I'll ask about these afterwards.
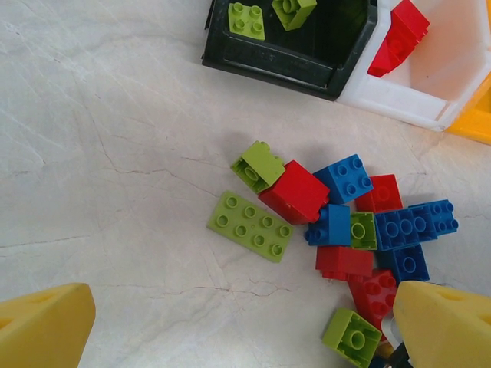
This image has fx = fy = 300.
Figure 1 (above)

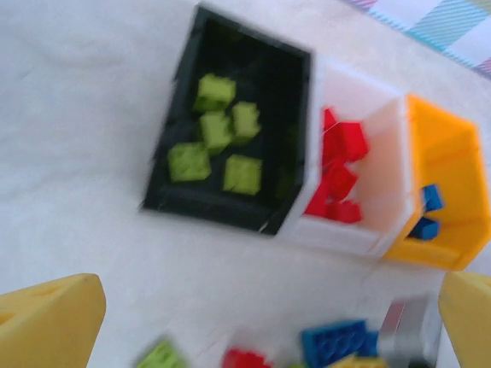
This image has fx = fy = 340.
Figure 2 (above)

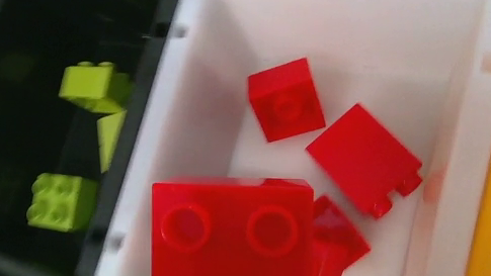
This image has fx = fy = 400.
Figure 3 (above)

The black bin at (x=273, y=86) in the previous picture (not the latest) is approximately 12.0 cm in width.
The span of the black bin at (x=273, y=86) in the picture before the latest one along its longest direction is 17.9 cm.
